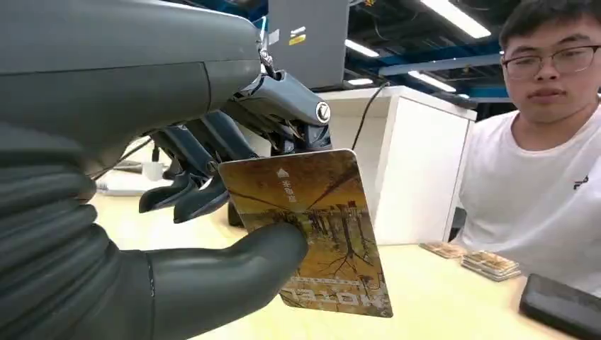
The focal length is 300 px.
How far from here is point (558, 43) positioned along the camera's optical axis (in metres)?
0.45

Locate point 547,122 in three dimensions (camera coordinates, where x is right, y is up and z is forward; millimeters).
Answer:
(416, 83, 515)

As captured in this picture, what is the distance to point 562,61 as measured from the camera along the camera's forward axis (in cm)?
45.6

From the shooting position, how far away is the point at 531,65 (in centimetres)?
48.3

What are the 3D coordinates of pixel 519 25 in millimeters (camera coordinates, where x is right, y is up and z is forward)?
(348, 236, 487)

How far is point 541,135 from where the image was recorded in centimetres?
52.8

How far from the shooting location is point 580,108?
0.48m

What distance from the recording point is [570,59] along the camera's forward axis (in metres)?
0.45

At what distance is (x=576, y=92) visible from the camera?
46.6 cm

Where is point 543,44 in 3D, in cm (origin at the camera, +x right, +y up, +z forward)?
(36.9, 19.7, 46.4)

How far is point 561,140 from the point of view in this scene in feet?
1.67

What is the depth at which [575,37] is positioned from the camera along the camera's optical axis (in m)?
0.44
